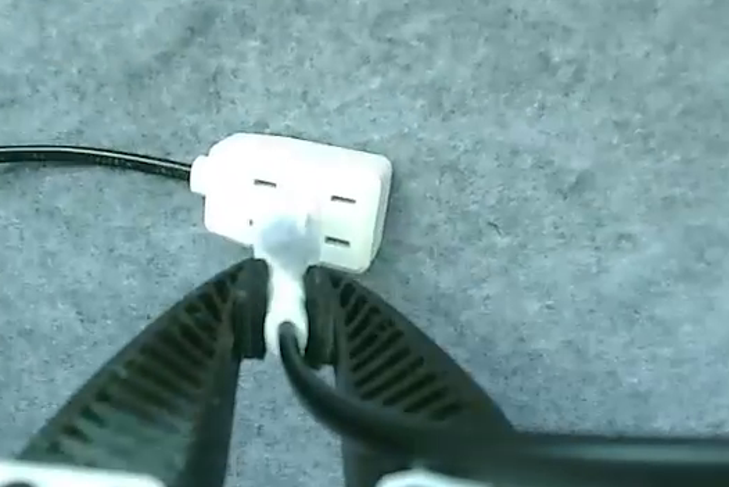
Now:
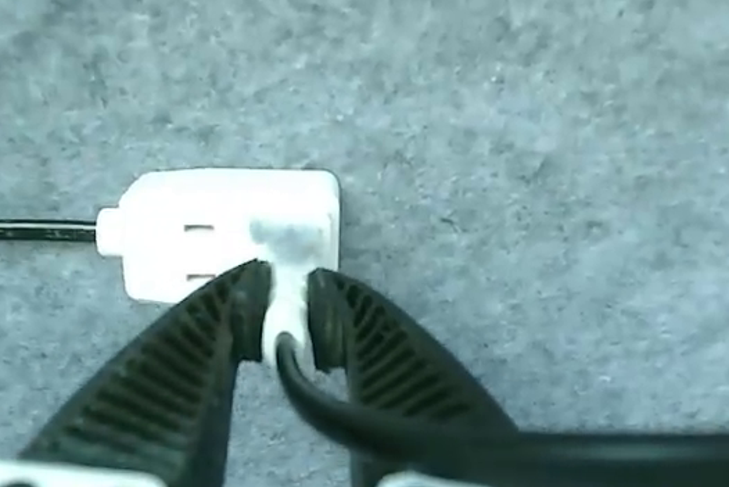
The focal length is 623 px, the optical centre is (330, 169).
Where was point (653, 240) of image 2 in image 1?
[678, 255]
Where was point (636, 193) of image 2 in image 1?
[663, 212]
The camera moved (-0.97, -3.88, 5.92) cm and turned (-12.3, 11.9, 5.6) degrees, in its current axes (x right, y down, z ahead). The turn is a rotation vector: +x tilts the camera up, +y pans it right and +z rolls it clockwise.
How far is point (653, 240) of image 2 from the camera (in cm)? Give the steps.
In image 1: (678, 255)
Lens distortion: small
Corrected for the turn = (678, 255) rotated by (12.3, -11.9, -5.6) degrees = (523, 93)
Parallax in y = 93 - 240 = -147 px
Pixels from centre = 93 - 169 = -76 px
Depth = (focal length · move down - pixels from centre · move ahead) / parallax = (623 · (-3.88) - (-76) · 5.92) / (-147) = (-2417.24 - (-449.92)) / (-147) = -1967.32 / (-147) = 13.4 cm
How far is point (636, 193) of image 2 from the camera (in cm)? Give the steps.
In image 1: (663, 212)
Lens distortion: small
Corrected for the turn = (663, 212) rotated by (12.3, -11.9, -5.6) degrees = (510, 55)
Parallax in y = 55 - 193 = -138 px
Pixels from centre = 55 - 169 = -114 px
Depth = (focal length · move down - pixels from centre · move ahead) / parallax = (623 · (-3.88) - (-114) · 5.92) / (-138) = (-2417.24 - (-674.88)) / (-138) = -1742.36 / (-138) = 12.6 cm
